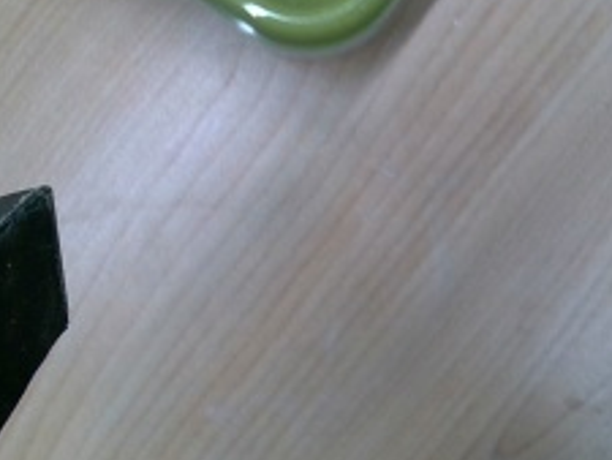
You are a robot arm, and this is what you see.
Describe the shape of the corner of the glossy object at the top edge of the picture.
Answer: Smoothly rounded
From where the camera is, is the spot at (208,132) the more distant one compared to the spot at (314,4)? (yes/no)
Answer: Yes.
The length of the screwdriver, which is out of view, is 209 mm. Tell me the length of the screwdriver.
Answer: 209 mm
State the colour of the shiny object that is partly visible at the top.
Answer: It is green.
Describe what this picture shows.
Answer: A close-up of a light wood-grain surface, with part of a shiny green object at the top and a dark, angular piece, probably the gripper's, at the left edge.
